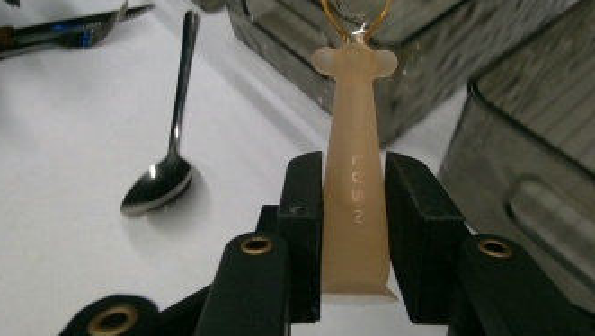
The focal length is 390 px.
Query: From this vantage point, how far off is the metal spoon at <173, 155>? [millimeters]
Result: around 232 mm
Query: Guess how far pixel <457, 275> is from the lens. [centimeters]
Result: around 6.8 cm
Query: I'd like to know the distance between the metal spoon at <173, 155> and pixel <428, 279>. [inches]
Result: around 7.4 in
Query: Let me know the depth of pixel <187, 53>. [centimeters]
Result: around 28.1 cm
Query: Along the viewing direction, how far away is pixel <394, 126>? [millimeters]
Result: around 208 mm
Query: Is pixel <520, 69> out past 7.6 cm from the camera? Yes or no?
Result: yes
